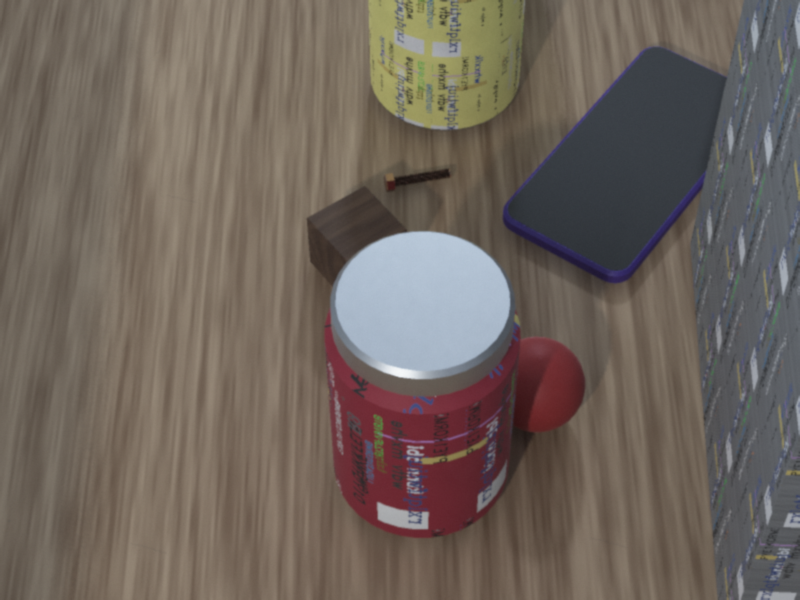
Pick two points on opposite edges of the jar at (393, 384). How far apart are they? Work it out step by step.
True span ≈ 6.9 cm
Edges: (328, 384), (515, 384)
Apparent span = 515 − 328 = 187 px
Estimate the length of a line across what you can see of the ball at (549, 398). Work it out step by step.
True span ≈ 3.7 cm
Edges: (546, 431), (555, 340)
Apparent span = √((555 − 546)² + (431 − 340)²) = 91 px
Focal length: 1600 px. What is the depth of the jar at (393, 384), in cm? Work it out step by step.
Depth = focal length × true span ÷ apparent span = 1600 × 6.9 ÷ 187 = 59.0 cm
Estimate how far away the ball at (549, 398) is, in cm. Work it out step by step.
Depth = focal length × true span ÷ apparent span = 1600 × 3.7 ÷ 91 = 65.1 cm
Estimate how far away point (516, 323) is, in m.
0.59
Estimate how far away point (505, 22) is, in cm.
73.6
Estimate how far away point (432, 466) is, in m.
0.60
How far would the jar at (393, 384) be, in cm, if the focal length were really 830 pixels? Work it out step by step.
Depth = focal length × true span ÷ apparent span = 830 × 6.9 ÷ 187 = 30.6 cm
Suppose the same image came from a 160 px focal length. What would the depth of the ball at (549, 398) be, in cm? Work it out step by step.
Depth = focal length × true span ÷ apparent span = 160 × 3.7 ÷ 91 = 6.5 cm
